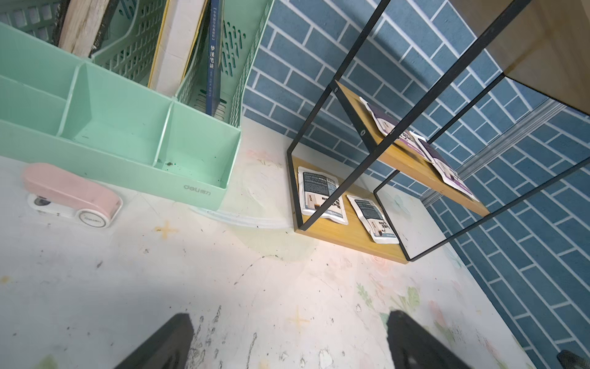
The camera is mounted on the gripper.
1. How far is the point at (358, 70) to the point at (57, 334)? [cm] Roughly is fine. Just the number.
60
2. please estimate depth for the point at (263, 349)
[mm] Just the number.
214
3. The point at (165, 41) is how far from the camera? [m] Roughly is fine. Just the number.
0.25
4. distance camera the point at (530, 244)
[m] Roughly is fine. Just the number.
0.57
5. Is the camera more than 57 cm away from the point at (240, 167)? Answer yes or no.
No
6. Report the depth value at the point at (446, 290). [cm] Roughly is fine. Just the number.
48
